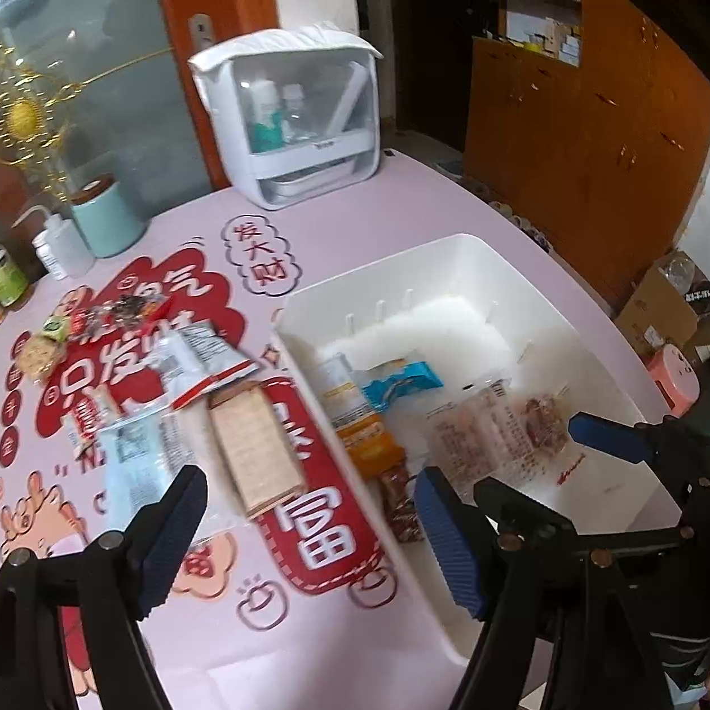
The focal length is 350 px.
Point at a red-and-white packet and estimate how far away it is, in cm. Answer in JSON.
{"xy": [206, 357], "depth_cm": 33.8}
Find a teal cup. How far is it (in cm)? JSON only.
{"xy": [105, 214], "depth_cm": 46.7}
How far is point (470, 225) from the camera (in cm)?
46.8
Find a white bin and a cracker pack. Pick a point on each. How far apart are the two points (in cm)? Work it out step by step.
White bin: pixel (428, 254), depth ≈ 32.4 cm
Cracker pack: pixel (258, 445), depth ≈ 30.7 cm
Difference in the image plane ≈ 25.2 cm
Depth difference = 32.4 − 30.7 = 1.7 cm
Straight-line distance = √(difference in the image plane² + depth difference²) = √(25.2² + 1.7²) = 25.3 cm
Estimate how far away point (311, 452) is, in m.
0.312
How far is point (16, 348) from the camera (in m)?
0.451
